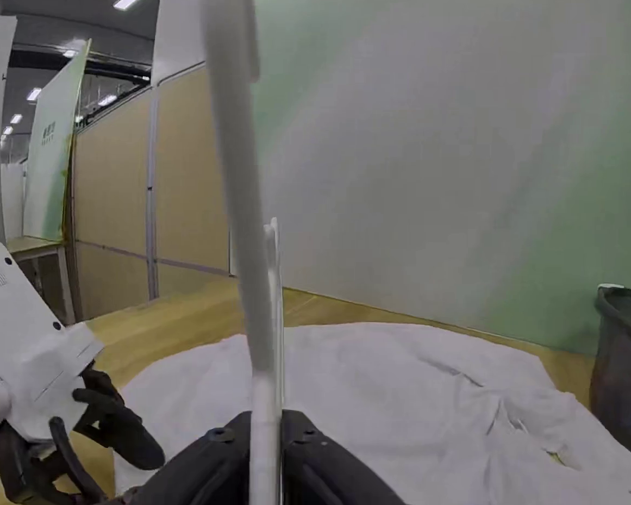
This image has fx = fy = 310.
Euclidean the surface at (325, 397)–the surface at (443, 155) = 0.49 metres.
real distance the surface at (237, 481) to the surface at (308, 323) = 0.50 metres.
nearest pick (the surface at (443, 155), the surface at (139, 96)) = The surface at (443, 155).
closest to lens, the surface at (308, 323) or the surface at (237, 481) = The surface at (237, 481).
